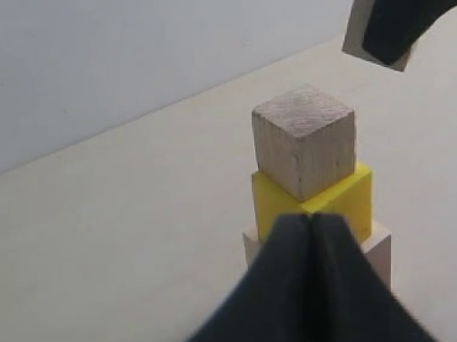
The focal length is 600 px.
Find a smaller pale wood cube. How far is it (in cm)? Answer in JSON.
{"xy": [378, 248], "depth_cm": 44.1}
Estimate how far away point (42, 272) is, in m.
0.540
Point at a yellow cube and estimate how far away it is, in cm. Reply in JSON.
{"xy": [348, 199], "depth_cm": 40.3}
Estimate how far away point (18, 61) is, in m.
0.640
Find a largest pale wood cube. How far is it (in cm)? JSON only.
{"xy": [302, 128], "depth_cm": 37.1}
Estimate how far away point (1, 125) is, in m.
0.653
